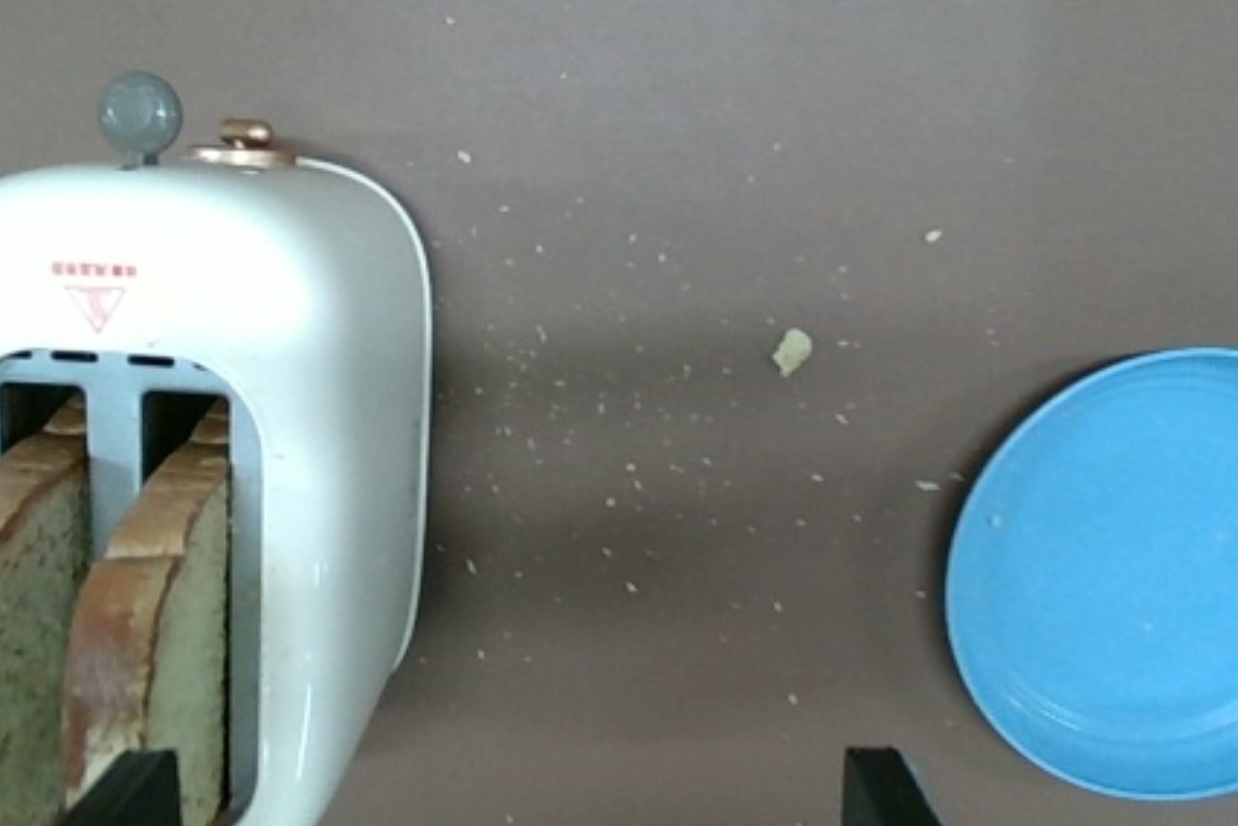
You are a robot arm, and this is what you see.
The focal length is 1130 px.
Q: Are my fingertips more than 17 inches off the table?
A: No.
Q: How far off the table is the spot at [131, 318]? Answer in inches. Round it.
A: Its height is 6 inches.
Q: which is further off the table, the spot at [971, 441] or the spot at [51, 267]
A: It's the spot at [51, 267].
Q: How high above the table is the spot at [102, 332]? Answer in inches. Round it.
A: Its height is 6 inches.
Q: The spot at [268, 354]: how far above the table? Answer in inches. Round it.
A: It's 6 inches up.
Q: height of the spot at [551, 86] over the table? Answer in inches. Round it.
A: Its height is 0 inches.
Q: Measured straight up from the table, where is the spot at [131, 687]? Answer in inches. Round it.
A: It's 9 inches up.
